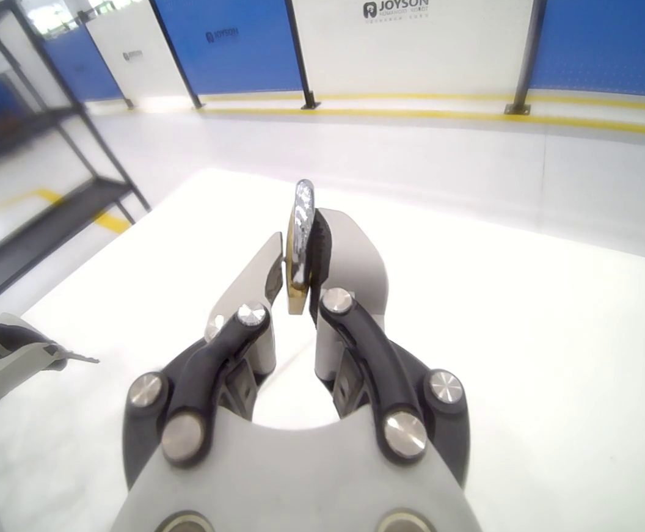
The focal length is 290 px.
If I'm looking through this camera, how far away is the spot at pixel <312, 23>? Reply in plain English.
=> About 6.2 feet from the camera.
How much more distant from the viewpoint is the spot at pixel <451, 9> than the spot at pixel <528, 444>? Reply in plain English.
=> By about 4.1 feet.
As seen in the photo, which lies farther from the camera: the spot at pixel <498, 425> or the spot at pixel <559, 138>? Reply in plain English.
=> the spot at pixel <559, 138>
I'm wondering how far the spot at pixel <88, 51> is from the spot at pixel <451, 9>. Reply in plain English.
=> approx 12.6 feet
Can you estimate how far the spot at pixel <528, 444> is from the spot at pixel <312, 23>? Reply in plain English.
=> 8.1 feet
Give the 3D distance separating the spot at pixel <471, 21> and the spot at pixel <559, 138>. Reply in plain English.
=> ~2.6 feet
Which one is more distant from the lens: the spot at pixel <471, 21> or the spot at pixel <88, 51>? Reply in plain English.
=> The spot at pixel <88, 51>, by depth.
